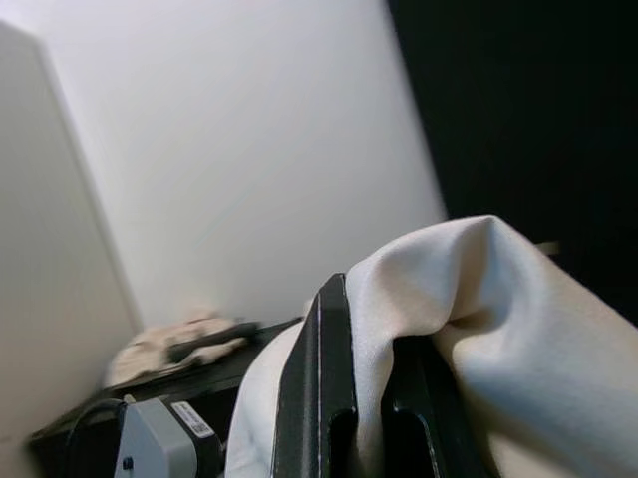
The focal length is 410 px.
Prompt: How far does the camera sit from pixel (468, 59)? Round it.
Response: Approximately 81 cm.

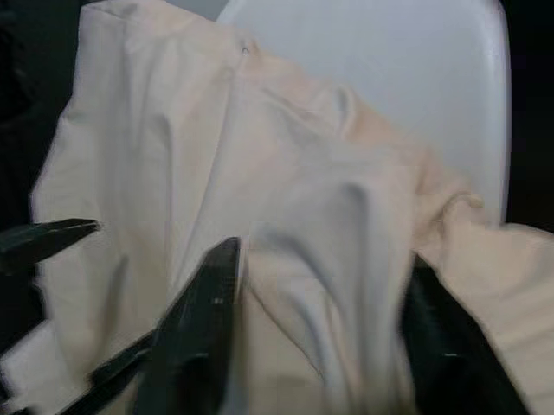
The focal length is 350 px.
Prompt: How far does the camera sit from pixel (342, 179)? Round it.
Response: Approximately 9 cm.

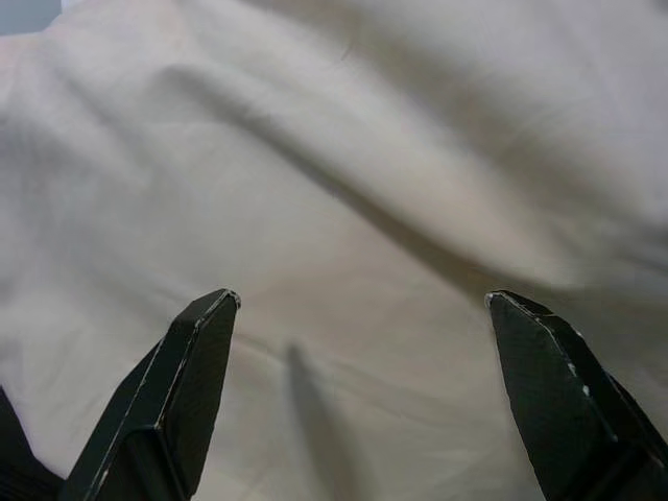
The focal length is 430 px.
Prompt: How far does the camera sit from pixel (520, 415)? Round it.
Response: Approximately 9 cm.

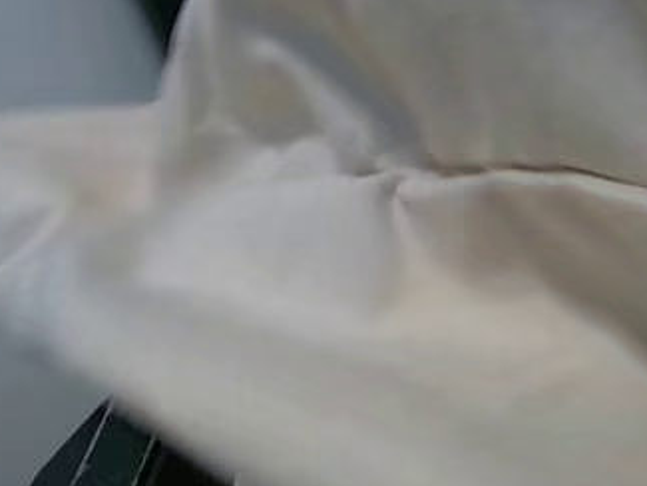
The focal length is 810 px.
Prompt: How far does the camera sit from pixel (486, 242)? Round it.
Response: Approximately 9 cm.

